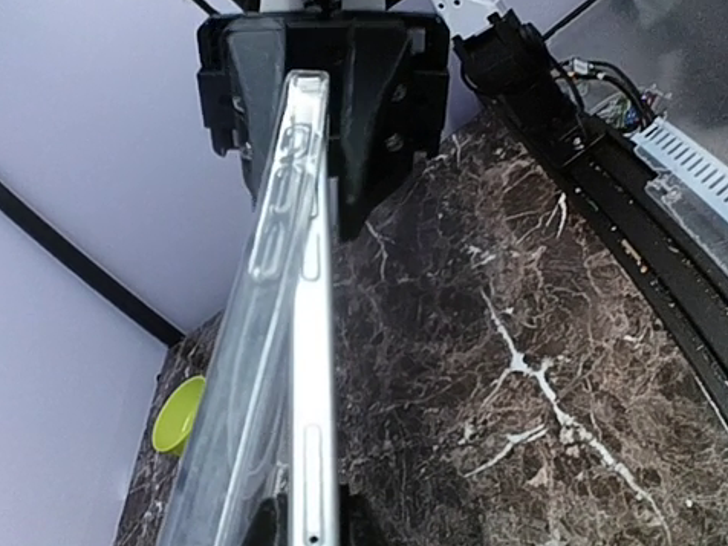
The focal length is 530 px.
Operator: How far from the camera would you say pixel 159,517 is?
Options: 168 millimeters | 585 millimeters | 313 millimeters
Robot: 585 millimeters
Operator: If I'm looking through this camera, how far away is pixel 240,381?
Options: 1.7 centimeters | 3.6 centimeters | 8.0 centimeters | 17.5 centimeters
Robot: 8.0 centimeters
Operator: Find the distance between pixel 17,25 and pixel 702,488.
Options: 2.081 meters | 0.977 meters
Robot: 0.977 meters
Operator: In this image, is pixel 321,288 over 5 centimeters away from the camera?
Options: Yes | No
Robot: Yes
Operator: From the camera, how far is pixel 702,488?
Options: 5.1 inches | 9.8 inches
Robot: 9.8 inches
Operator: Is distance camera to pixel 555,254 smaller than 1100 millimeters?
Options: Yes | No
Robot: Yes
